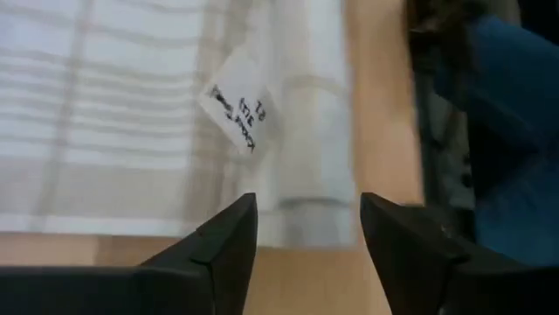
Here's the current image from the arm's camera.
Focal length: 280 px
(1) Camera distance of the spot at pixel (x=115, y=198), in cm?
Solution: 13.6
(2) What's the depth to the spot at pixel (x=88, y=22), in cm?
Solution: 15.1
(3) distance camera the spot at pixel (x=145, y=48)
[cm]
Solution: 15.8
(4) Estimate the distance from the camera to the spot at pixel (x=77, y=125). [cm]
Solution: 13.8
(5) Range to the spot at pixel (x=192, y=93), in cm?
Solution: 16.1
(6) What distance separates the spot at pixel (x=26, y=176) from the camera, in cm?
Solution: 12.7
